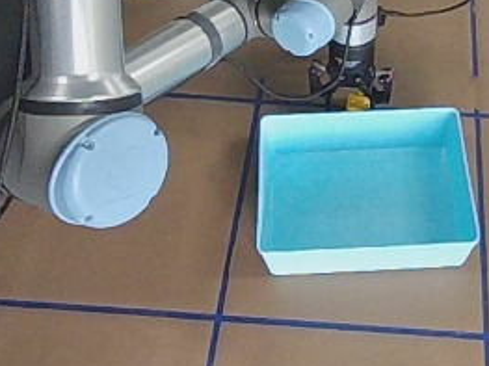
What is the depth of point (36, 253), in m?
1.085
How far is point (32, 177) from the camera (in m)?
0.653
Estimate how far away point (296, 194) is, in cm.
113.9
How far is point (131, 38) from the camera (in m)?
1.344
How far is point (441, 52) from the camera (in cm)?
132.7
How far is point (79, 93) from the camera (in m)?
0.632
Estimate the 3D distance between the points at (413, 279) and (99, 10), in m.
0.636
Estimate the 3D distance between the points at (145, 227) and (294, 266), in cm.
25.9
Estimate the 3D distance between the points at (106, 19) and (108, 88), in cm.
6.5
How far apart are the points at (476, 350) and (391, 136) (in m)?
0.374
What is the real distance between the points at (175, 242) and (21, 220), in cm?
26.1
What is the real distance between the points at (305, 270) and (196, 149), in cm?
30.4
